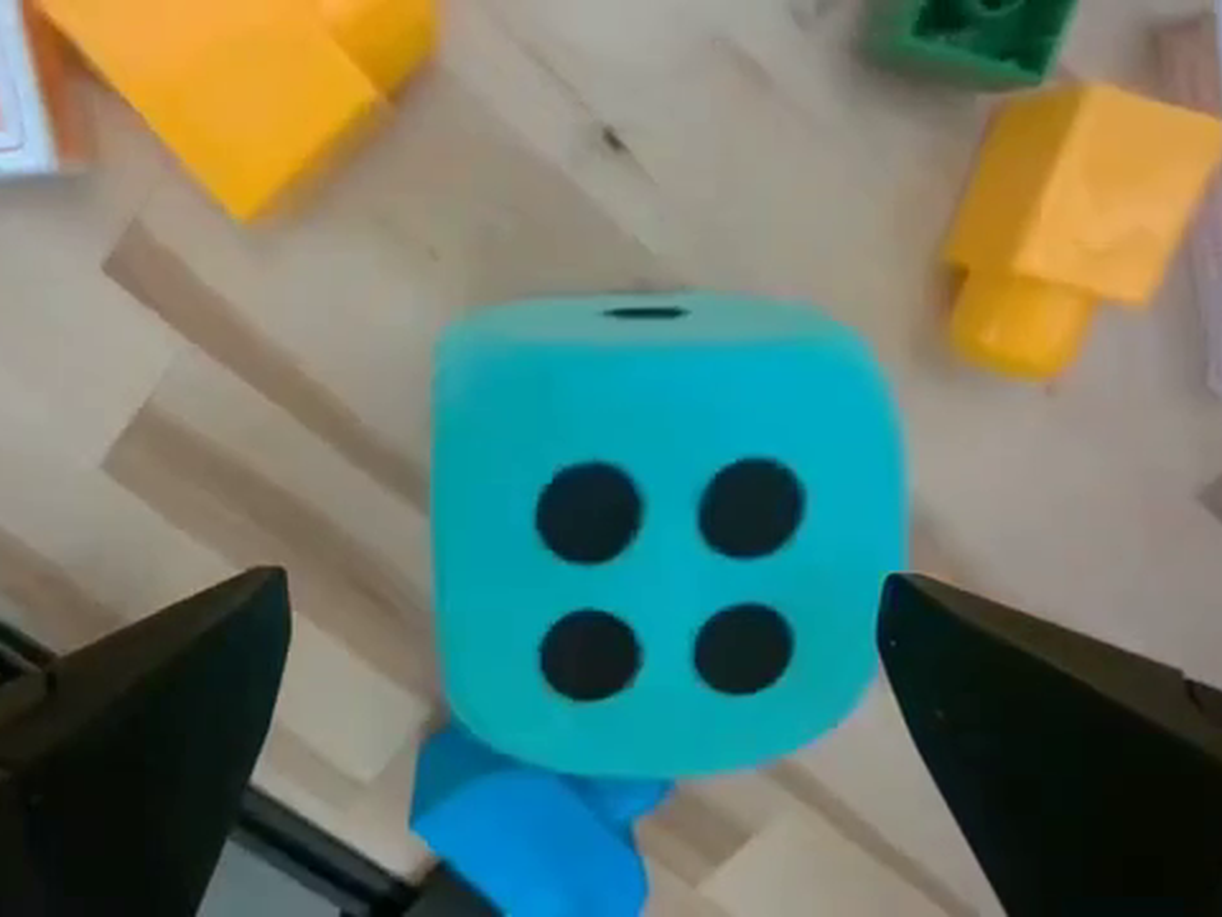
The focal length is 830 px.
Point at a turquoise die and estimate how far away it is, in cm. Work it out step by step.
Location: (673, 492)
Endpoints: (434, 536), (905, 536)
Apparent span = 905 - 434 = 471 px
True span ≈ 7.5 cm
Depth = focal length * true span / apparent span = 830 * 7.5 / 471 = 13.2 cm
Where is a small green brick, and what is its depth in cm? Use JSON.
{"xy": [978, 42], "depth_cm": 16.4}
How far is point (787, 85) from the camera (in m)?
0.184
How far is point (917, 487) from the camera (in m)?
0.212
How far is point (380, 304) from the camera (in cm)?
19.7
